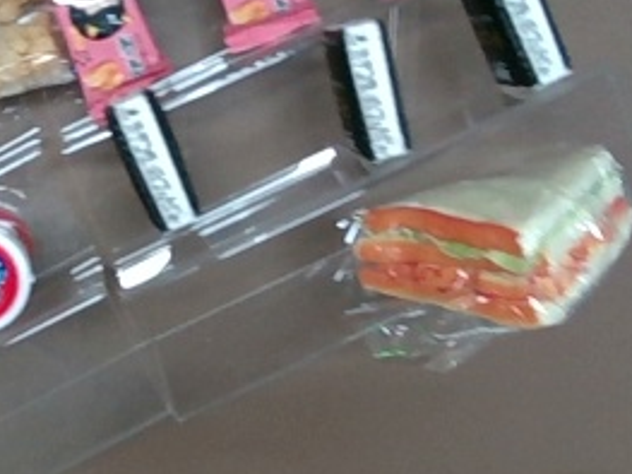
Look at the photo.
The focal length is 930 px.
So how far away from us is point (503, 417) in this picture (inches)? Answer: Its depth is about 27.8 inches.
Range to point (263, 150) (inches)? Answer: 24.9 inches.
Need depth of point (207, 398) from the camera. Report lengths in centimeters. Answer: 65.2 centimeters.
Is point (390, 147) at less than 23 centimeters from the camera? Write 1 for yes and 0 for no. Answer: 0
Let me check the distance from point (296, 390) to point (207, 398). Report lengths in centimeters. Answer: roughly 6.4 centimeters
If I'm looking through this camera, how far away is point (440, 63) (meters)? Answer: About 0.645 meters.
